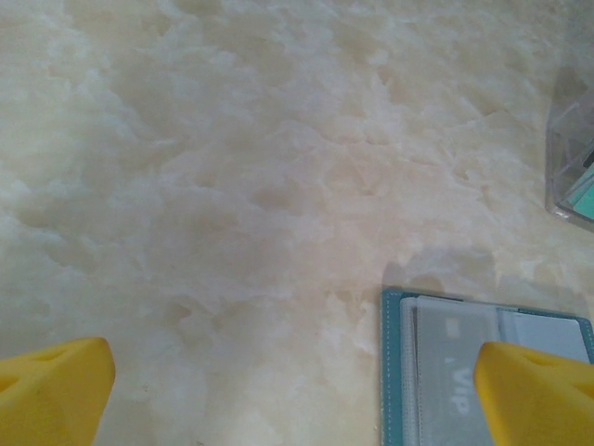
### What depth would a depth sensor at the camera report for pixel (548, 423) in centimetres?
6.9 centimetres.

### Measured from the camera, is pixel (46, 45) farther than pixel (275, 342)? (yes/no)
Yes.

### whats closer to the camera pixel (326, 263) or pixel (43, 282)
Pixel (43, 282).

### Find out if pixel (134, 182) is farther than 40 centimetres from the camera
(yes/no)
No.

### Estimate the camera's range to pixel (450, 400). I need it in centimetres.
20.2 centimetres.

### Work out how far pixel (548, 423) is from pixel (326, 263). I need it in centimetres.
16.2 centimetres.

